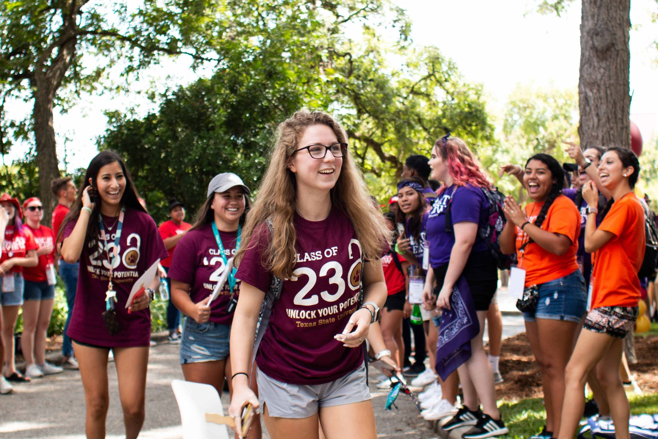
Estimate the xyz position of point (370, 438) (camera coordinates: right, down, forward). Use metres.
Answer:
(0.18, 0.96, 2.66)

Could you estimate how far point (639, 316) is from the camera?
17.1 ft

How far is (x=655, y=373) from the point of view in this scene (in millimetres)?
6742

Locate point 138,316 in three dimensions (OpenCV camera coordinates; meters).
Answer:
(-1.33, 0.68, 4.23)

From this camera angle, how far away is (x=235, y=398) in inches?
93.0

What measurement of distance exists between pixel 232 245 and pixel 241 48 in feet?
29.5

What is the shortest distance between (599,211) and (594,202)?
32.4 inches

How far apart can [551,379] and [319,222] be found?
2.52m

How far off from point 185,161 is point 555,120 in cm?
3388

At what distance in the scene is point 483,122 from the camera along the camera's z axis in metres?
20.8

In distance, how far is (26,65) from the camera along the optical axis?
44.1 ft

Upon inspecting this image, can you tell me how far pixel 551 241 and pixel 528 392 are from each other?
8.12 ft

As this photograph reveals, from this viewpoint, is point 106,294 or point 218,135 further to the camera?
point 218,135

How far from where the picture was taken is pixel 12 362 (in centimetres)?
737

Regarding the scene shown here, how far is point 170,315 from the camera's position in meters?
10.1

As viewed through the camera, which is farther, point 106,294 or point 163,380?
point 163,380

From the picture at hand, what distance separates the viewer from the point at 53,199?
500 inches

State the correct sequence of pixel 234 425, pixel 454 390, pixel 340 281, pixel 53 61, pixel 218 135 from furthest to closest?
pixel 53 61, pixel 218 135, pixel 454 390, pixel 340 281, pixel 234 425

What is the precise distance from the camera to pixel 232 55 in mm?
12188

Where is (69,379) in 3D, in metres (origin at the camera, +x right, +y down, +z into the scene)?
(-3.25, 2.00, 7.60)

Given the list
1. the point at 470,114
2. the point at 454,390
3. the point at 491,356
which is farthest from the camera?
the point at 470,114

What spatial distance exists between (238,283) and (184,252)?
45 cm

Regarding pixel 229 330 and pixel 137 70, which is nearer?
pixel 229 330
